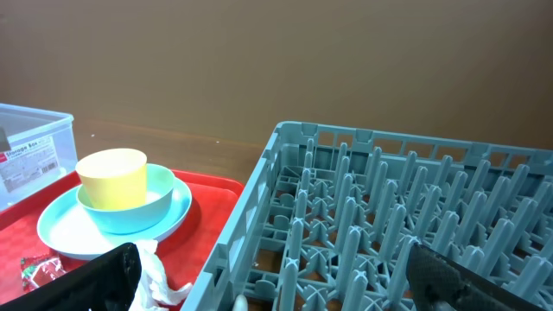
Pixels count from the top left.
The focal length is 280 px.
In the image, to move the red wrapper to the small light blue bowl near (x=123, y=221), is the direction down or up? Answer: up
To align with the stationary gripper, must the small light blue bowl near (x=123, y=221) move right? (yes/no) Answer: Yes.
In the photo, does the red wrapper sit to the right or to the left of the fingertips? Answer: left
